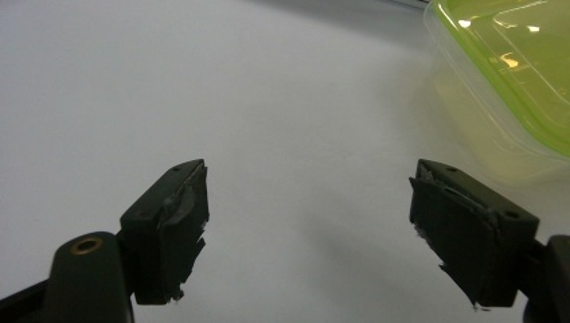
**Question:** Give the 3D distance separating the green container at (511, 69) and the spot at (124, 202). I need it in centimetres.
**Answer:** about 20.0 centimetres

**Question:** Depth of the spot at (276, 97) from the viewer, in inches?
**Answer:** about 7.3 inches

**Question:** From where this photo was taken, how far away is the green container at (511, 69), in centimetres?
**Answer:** about 12.4 centimetres

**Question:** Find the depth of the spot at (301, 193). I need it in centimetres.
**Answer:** about 15.4 centimetres

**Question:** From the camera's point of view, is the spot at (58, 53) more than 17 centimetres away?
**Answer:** yes

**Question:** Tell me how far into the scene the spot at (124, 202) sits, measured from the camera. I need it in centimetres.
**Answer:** about 16.1 centimetres

